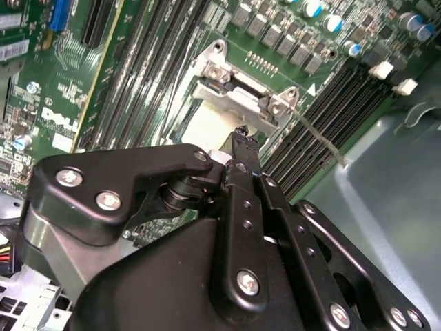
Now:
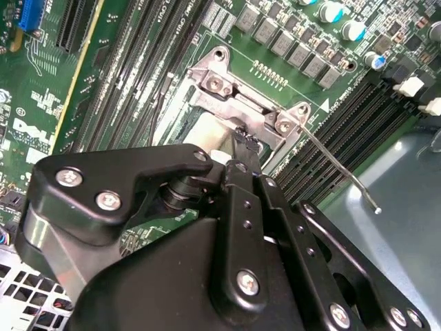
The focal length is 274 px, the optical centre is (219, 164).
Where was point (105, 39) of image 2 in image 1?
[122, 36]
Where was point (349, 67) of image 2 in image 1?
[330, 55]
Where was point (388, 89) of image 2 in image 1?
[363, 72]
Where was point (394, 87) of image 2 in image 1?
[369, 71]
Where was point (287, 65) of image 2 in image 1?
[277, 55]
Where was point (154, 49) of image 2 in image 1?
[162, 44]
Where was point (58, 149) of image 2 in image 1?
[82, 132]
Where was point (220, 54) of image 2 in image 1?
[219, 47]
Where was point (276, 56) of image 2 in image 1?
[267, 47]
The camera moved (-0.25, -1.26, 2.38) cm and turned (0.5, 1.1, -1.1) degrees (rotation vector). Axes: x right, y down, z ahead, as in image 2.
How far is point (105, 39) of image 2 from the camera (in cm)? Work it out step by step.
In image 1: (122, 36)
Lens distortion: small
With the camera's turn undone = (122, 36) rotated by (-0.5, -1.1, 1.1) degrees = (119, 36)
Shift in x = 119 - 105 = 14 px
Pixels from centre = 119 - 219 = -100 px
Depth = (focal length * move right - pixels from centre * move ahead) / shift = (274 * (-0.25) - (-100) * 2.38) / 14 = (-68.5 - (-238)) / 14 = 169.5 / 14 = 12.1 cm
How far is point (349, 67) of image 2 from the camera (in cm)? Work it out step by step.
In image 1: (330, 55)
Lens distortion: small
With the camera's turn undone = (330, 55) rotated by (-0.5, -1.1, 1.1) degrees = (326, 61)
Shift in x = 326 - 349 = -23 px
Pixels from centre = 326 - 219 = 107 px
Depth = (focal length * move right - pixels from centre * move ahead) / shift = (274 * (-0.25) - 107 * 2.38) / (-23) = (-68.5 - 254.66) / (-23) = -323.16 / (-23) = 14.1 cm
